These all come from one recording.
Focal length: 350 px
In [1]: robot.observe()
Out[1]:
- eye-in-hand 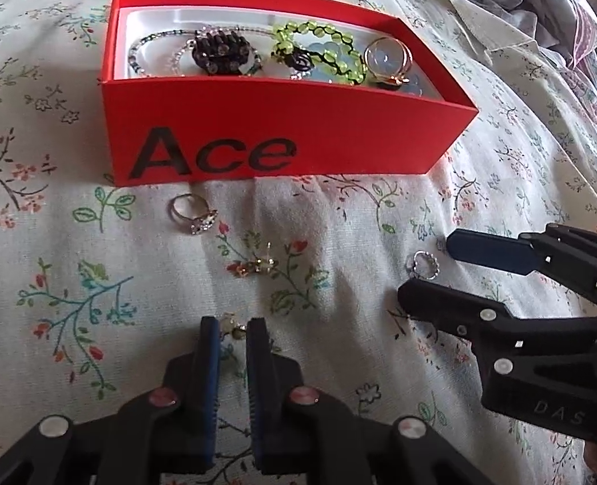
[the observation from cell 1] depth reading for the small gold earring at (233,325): 129 mm
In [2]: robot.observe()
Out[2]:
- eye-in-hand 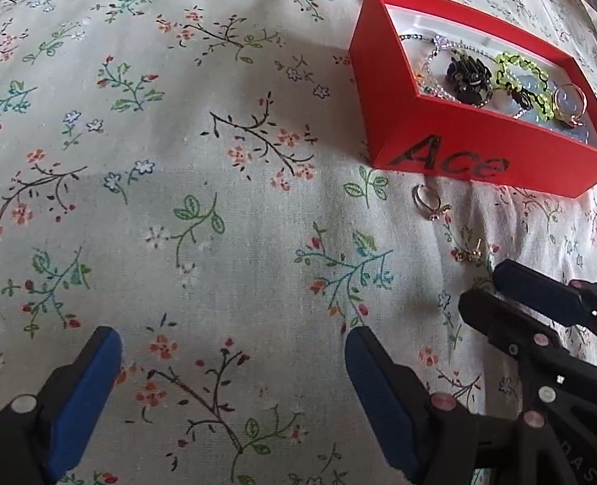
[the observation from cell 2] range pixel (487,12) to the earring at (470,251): 312 mm
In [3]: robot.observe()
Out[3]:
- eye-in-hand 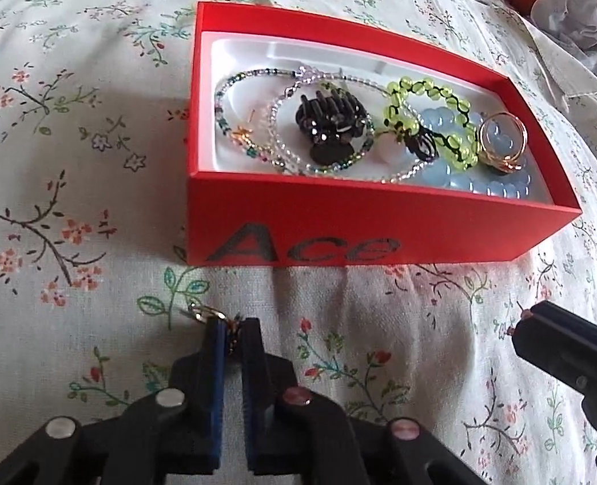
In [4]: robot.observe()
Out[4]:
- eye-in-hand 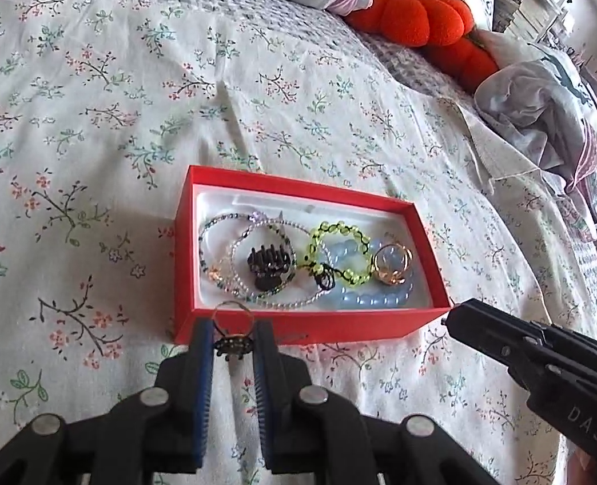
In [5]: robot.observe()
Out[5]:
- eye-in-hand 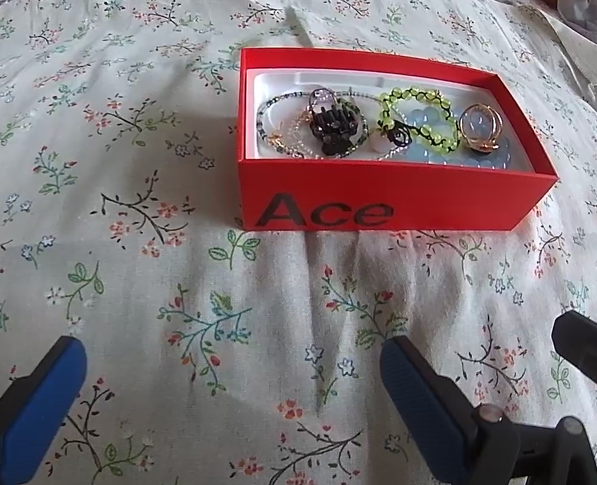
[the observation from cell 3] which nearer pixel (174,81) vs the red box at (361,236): The red box at (361,236)
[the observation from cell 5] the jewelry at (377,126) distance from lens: 180 mm
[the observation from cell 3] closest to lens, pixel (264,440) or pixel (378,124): Pixel (264,440)
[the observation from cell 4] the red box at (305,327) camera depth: 195 mm
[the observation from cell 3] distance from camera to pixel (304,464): 69 mm
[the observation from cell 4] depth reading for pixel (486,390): 290 mm
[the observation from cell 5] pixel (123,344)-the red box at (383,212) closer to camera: Pixel (123,344)
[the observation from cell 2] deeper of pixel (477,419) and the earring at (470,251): The earring at (470,251)
